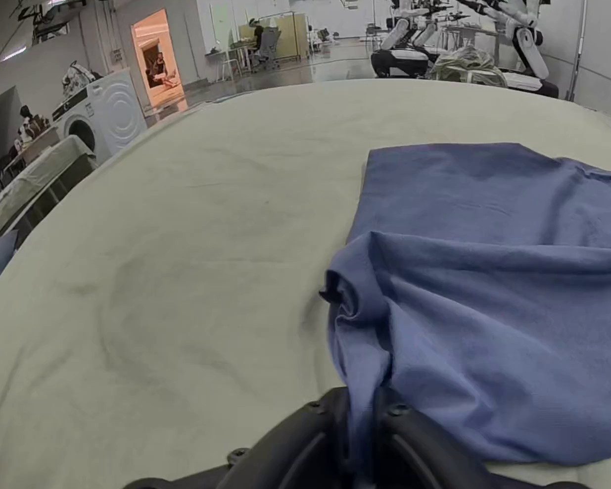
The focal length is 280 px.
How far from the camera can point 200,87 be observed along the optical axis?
5992 millimetres

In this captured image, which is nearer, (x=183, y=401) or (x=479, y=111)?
(x=183, y=401)

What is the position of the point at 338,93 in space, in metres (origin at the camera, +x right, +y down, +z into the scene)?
(0.064, -0.370, 0.626)

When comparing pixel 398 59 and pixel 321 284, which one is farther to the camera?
pixel 398 59

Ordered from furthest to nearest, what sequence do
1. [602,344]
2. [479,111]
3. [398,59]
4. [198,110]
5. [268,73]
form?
[268,73]
[398,59]
[198,110]
[479,111]
[602,344]

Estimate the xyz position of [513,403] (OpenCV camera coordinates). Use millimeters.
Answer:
(90, 71, 87)

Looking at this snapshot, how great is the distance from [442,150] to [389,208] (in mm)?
114

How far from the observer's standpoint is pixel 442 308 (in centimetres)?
13.0

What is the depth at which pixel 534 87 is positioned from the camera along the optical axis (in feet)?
4.991

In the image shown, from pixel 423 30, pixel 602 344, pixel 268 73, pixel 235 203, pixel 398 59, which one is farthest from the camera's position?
pixel 268 73

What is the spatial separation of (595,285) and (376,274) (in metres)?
0.147

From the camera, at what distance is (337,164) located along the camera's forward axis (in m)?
0.310

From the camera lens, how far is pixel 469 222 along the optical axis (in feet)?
0.570

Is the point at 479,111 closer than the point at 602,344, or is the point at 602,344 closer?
the point at 602,344

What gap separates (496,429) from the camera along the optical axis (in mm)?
83

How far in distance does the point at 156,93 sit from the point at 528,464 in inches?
330.87

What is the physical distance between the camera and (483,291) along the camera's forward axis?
5.22 inches

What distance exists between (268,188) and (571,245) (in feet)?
0.912

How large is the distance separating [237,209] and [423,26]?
523.0 centimetres

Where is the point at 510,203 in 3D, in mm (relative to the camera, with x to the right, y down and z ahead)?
(157, -36, 177)

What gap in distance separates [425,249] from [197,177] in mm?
319

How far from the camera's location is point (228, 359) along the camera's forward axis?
0.154 m

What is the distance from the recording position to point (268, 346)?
0.155 m
